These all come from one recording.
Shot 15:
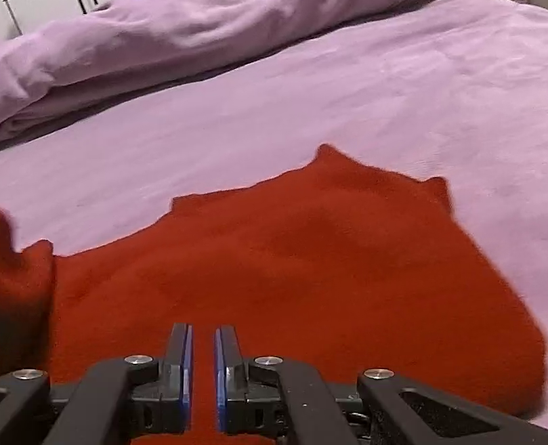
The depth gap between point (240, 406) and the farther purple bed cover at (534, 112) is 26.3cm.
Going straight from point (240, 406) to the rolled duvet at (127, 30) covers 72.8cm.
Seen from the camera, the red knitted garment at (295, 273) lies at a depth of 27.0cm.
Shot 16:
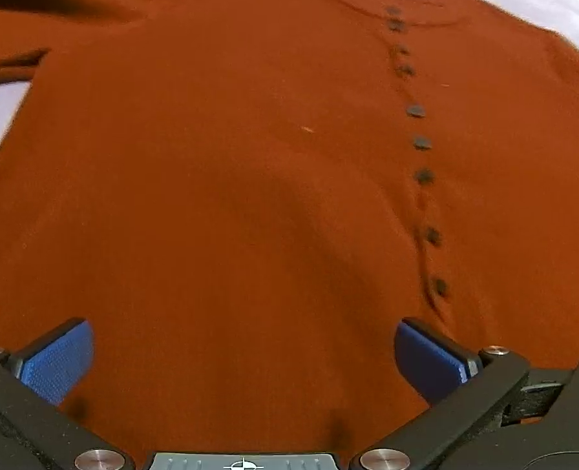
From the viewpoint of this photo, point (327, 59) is 32.1cm away.
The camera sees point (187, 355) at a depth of 19.5cm.
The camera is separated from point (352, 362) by 21.1cm.
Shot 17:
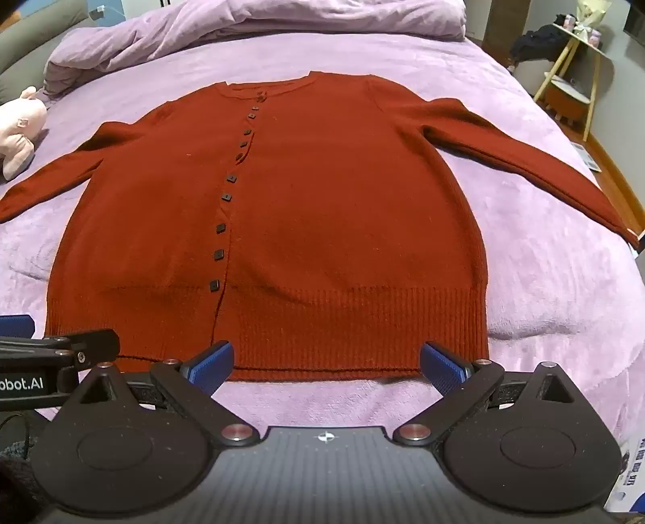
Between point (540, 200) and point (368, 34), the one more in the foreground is point (540, 200).
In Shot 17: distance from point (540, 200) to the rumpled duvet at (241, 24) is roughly 94.7cm
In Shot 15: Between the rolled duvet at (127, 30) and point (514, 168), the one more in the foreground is point (514, 168).
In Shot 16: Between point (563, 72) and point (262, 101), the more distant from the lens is point (563, 72).
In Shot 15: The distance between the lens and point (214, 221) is 34.6cm.
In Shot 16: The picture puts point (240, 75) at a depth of 29.1cm.
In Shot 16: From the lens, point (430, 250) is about 25.0cm away.
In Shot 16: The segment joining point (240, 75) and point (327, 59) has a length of 6.9cm.
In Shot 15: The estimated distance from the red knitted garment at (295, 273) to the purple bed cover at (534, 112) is 24.5cm.
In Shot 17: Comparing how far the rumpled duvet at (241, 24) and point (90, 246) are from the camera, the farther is the rumpled duvet at (241, 24).
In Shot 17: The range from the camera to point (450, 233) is 29.1cm.
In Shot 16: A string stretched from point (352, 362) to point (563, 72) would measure 36.0cm.
